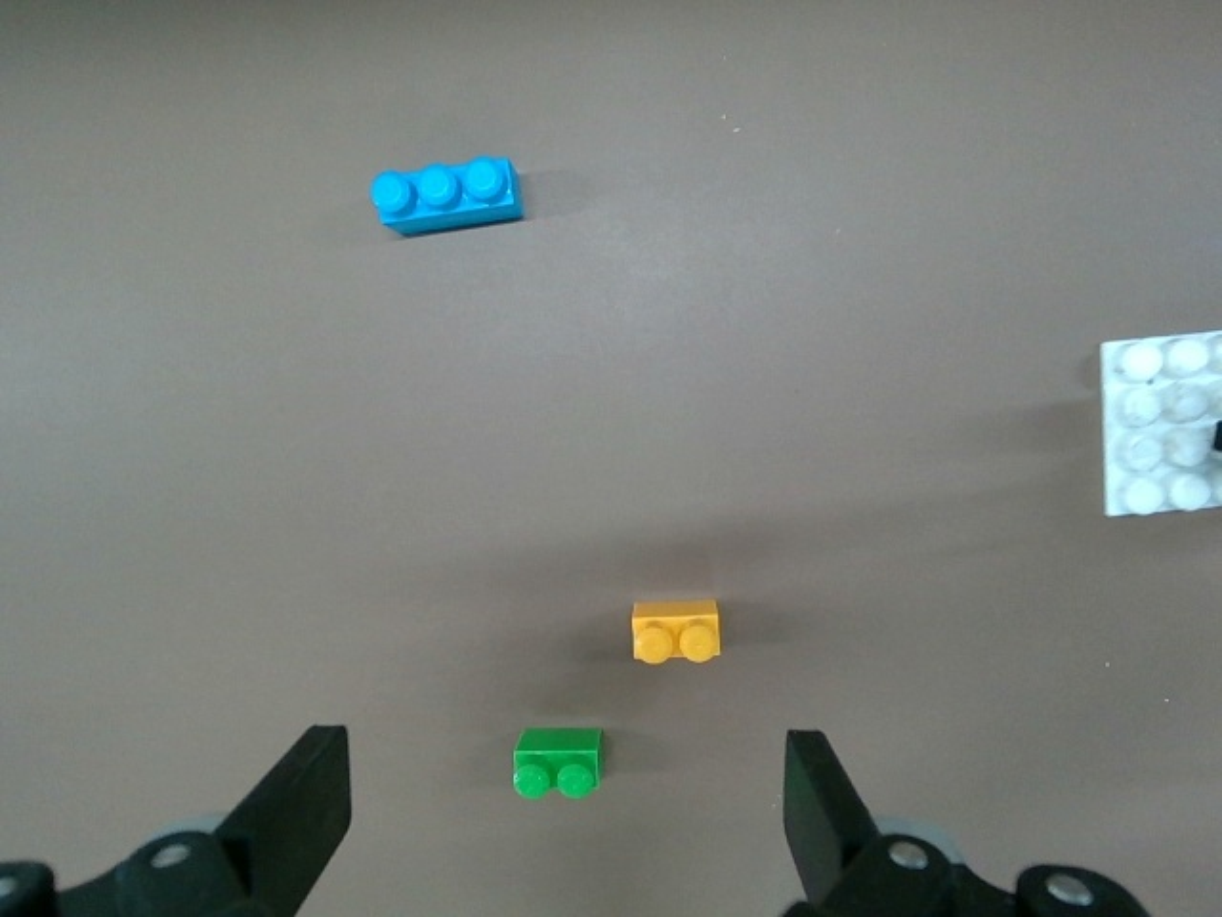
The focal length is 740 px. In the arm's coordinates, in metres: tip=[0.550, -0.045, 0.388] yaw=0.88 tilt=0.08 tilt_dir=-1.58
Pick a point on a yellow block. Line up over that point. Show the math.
Yellow block: at (669, 629)
Going straight down, the gripper lands at: (636, 476)
Gap right in the picture: about 0.022 m
Gap up in the picture: about -0.107 m
Picture right, in the arm's axes = (cos(yaw), sin(yaw)) = (cos(0.88), sin(0.88)) = (0.637, 0.771)
Picture up, in the arm's axes = (-sin(yaw), cos(yaw)) = (-0.771, 0.637)
Move = gap right * picture right + gap up * picture up = 0.022 * (0.637, 0.771) + (-0.107) * (-0.771, 0.637) = (0.097, -0.051) m
Target = tip + move = (0.550, -0.045) + (0.097, -0.051) = (0.647, -0.096) m
Length of the move = sqrt(0.097^2 + (-0.051)^2) = 0.110 m
Lined up before the move (within 0.02 m)? 0.110 >= 0.02, so no
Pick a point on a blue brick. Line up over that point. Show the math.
Blue brick: at (478, 191)
Going straight down, the gripper lands at: (636, 476)
Gap right in the picture: about -0.100 m
Gap up in the picture: about 0.198 m
Picture right, in the arm's axes = (cos(yaw), sin(yaw)) = (cos(0.88), sin(0.88)) = (0.637, 0.771)
Picture up, in the arm's axes = (-sin(yaw), cos(yaw)) = (-0.771, 0.637)
Move = gap right * picture right + gap up * picture up = -0.100 * (0.637, 0.771) + 0.198 * (-0.771, 0.637) = (-0.216, 0.049) m
Target = tip + move = (0.550, -0.045) + (-0.216, 0.049) = (0.334, 0.004) m
Length of the move = sqrt((-0.216)^2 + 0.049^2) = 0.221 m
Lined up before the move (within 0.02 m)? 0.221 >= 0.02, so no
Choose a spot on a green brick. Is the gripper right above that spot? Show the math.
Green brick: at (554, 759)
Going straight down, the gripper lands at: (636, 476)
Gap right in the picture: about -0.063 m
Gap up in the picture: about -0.202 m
Picture right, in the arm's axes = (cos(yaw), sin(yaw)) = (cos(0.88), sin(0.88)) = (0.637, 0.771)
Picture up, in the arm's axes = (-sin(yaw), cos(yaw)) = (-0.771, 0.637)
Move = gap right * picture right + gap up * picture up = -0.063 * (0.637, 0.771) + (-0.202) * (-0.771, 0.637) = (0.116, -0.177) m
Target = tip + move = (0.550, -0.045) + (0.116, -0.177) = (0.666, -0.222) m
Length of the move = sqrt(0.116^2 + (-0.177)^2) = 0.212 m
Lined up (within 0.02 m)? 0.212 >= 0.02, so no
